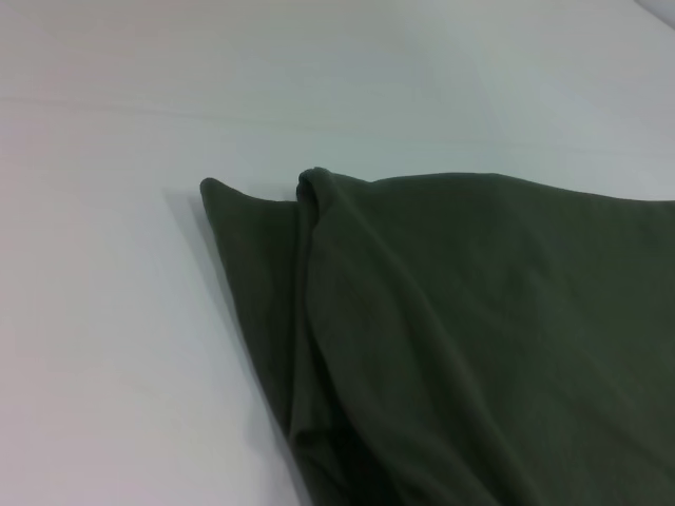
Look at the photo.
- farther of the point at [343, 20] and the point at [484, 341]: The point at [343, 20]
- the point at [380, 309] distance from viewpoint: 24.8 centimetres
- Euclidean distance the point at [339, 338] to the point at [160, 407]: 6.8 centimetres
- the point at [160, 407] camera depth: 22.4 centimetres
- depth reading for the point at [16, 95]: 33.3 centimetres
